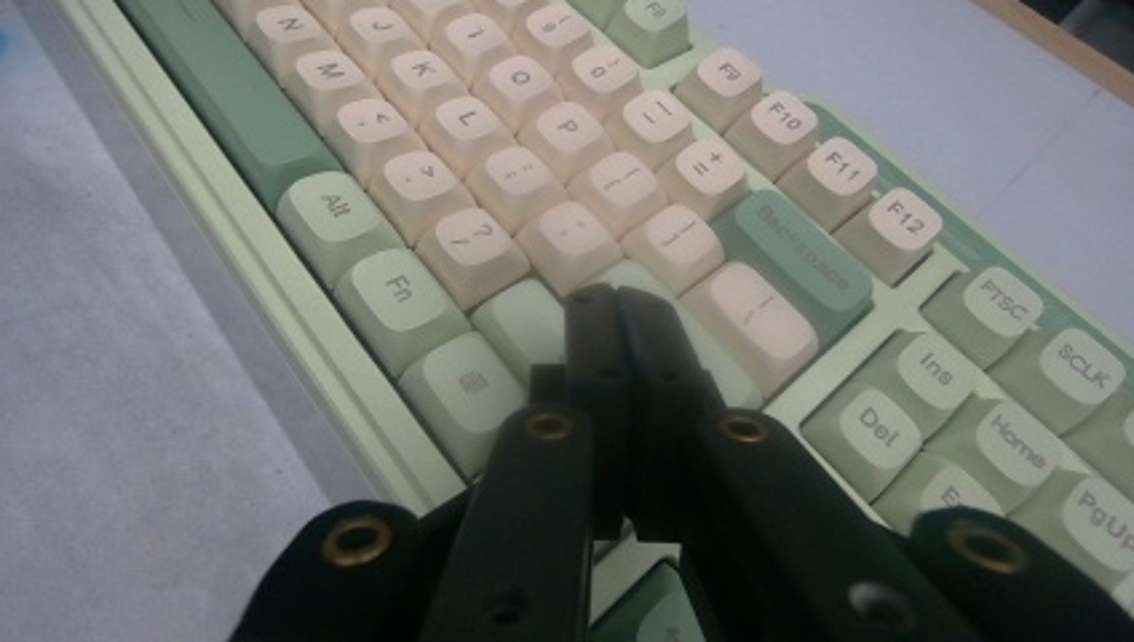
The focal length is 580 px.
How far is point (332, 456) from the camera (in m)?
0.119
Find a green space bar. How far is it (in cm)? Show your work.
Location: (276, 153)
Edge pixels: (194, 109), (259, 62)
Span in the image = √((259 - 194)² + (109 - 62)²) = 80 px
Real span ≈ 1.8 cm
Depth = focal length · real span / span in the image = 580 · 1.8 / 80 = 13.1 cm
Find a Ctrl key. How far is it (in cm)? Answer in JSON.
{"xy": [651, 616], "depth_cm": 7.6}
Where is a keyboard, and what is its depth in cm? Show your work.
Location: (442, 159)
Edge pixels: (194, 210), (1106, 330)
Span in the image = √((1106 - 194)² + (330 - 210)²) = 920 px
Real span ≈ 20.8 cm
Depth = focal length · real span / span in the image = 580 · 20.8 / 920 = 13.1 cm
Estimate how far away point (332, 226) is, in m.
0.113
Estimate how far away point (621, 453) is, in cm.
7.8
